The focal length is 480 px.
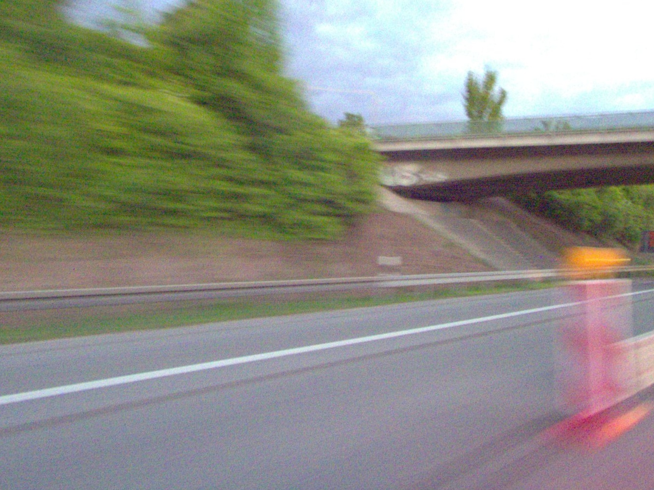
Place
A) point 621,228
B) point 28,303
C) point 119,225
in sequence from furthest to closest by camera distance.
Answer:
point 621,228, point 119,225, point 28,303

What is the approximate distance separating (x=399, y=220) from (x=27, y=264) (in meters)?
17.6

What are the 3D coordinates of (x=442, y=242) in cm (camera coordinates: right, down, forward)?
(616, -13, 2555)

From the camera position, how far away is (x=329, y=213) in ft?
74.2

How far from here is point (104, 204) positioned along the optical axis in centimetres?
1467

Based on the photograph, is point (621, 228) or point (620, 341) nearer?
point (620, 341)

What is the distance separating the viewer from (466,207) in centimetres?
3647

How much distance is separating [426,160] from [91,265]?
21428 mm

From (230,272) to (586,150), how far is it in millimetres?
21540

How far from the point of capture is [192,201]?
1608cm

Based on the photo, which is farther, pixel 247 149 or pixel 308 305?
pixel 247 149

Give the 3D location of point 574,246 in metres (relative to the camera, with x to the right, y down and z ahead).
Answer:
(19.45, 0.17, 37.74)

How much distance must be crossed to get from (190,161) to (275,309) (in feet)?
20.5

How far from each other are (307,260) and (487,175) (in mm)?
15771

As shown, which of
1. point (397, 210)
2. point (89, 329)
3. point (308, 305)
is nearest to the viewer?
point (89, 329)

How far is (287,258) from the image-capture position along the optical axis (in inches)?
687

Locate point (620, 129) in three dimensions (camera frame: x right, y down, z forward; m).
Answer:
(14.89, -5.63, 24.42)

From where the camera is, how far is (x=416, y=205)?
1276 inches

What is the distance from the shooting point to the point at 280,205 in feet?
66.4

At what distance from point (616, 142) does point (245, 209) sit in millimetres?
20242

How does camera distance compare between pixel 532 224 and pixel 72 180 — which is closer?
pixel 72 180

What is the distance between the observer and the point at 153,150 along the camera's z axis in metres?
15.0

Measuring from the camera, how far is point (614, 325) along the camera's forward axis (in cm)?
1006
